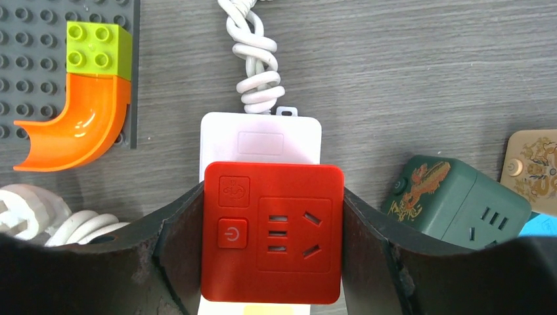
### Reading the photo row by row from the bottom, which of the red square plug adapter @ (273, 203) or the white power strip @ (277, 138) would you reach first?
the red square plug adapter

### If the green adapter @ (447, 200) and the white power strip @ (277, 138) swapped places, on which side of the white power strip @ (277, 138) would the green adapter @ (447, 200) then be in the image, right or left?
left

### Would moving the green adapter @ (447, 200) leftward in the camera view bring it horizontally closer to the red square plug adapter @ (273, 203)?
yes

